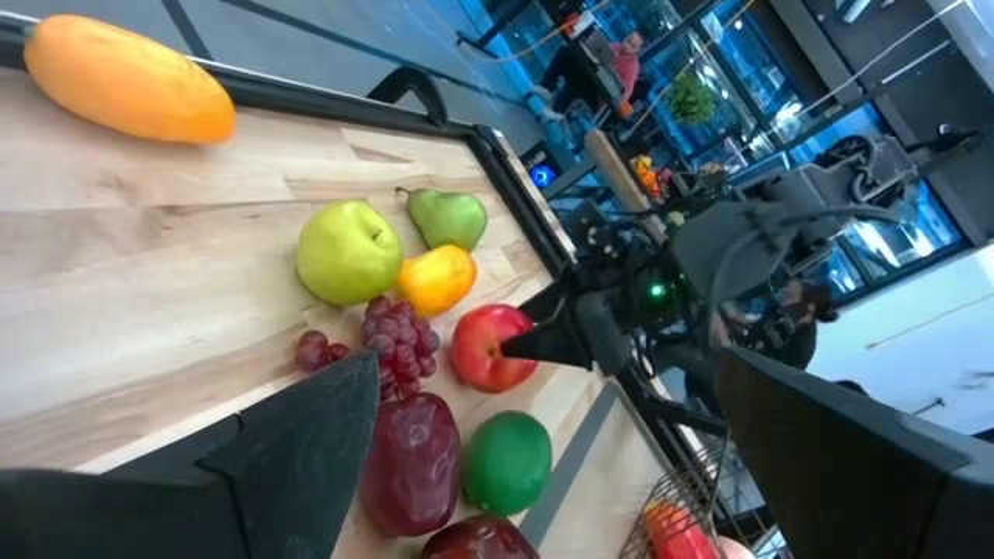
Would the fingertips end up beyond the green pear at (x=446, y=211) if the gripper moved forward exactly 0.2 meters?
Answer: no
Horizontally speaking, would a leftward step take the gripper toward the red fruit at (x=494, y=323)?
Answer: yes
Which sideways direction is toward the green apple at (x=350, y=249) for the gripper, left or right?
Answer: left
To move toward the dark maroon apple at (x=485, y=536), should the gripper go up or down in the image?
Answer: down
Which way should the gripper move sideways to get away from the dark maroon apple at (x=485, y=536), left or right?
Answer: right
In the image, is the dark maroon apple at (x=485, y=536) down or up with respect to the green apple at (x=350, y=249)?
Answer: down
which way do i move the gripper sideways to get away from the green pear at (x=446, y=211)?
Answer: right
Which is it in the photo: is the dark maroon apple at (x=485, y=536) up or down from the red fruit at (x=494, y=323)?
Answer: down
